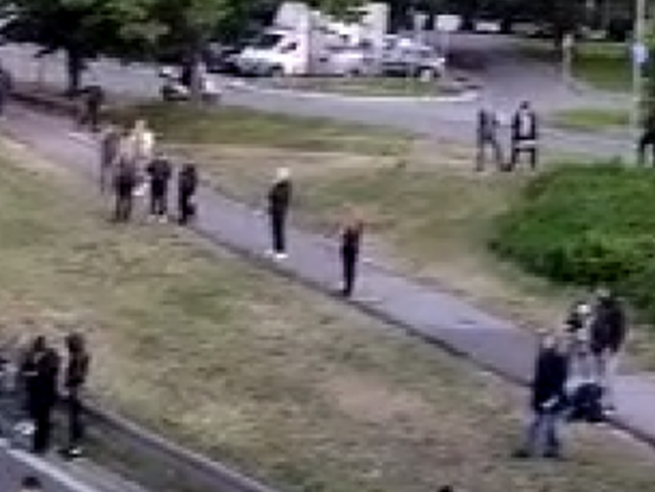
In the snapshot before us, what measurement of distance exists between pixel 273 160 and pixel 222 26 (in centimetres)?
679

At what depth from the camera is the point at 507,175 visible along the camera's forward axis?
1541 inches

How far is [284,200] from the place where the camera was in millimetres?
33995

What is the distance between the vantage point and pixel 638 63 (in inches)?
1646

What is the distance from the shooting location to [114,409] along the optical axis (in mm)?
26057

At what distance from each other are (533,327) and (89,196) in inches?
383

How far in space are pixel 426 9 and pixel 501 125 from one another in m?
24.4

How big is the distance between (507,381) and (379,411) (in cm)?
190

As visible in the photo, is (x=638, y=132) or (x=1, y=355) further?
(x=638, y=132)

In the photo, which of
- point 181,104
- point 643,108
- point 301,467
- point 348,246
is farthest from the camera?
point 181,104

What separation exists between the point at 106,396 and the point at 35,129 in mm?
19929

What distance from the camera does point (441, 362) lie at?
94.2ft

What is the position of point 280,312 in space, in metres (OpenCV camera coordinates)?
(-0.54, 0.77, 31.23)

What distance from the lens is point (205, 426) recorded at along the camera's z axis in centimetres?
2569

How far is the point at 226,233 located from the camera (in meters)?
36.2

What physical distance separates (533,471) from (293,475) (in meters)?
2.15

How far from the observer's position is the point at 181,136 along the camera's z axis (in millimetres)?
45213

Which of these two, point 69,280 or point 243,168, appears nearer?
point 69,280

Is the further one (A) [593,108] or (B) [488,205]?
(A) [593,108]

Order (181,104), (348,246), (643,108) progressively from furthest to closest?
(181,104) → (643,108) → (348,246)

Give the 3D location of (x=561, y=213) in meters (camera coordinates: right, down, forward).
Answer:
(3.03, -0.42, 34.96)

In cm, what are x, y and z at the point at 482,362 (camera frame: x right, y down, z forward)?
(164, 123, 2879)

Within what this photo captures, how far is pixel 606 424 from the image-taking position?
26.1 metres
